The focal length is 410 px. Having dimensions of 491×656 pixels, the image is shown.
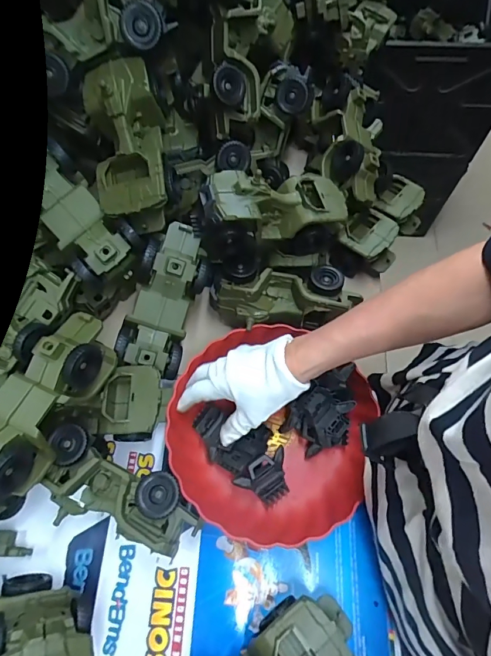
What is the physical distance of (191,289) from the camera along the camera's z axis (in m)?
0.51

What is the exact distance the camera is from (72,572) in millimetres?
446

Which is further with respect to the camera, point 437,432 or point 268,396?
point 268,396

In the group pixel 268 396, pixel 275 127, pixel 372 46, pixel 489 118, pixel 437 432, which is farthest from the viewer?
pixel 489 118

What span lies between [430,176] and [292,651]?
1.24m

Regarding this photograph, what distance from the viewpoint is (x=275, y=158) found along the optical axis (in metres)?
0.59

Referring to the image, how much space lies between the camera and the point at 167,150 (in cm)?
55.4

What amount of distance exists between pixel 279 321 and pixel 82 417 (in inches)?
10.55

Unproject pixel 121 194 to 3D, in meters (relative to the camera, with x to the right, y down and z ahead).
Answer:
(-0.137, -0.147, 0.447)

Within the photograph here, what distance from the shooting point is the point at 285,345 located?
436 mm

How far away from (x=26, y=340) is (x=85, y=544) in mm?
239

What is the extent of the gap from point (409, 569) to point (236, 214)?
1.224 feet

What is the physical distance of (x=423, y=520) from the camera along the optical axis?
0.32 meters

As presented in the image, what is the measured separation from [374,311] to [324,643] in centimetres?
30.5

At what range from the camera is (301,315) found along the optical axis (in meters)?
0.52

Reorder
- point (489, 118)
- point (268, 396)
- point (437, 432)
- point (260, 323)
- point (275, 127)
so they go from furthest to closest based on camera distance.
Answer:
point (489, 118) > point (275, 127) > point (260, 323) > point (268, 396) > point (437, 432)

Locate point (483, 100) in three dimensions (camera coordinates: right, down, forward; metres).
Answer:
(0.591, -0.565, 1.009)

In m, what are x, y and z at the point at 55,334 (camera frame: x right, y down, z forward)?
(-0.202, 0.007, 0.433)

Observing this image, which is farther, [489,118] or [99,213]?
[489,118]

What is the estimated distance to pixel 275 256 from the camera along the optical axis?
1.815ft

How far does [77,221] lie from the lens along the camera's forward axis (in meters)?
0.46

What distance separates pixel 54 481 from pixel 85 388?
0.341 ft

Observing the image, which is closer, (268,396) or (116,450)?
(268,396)
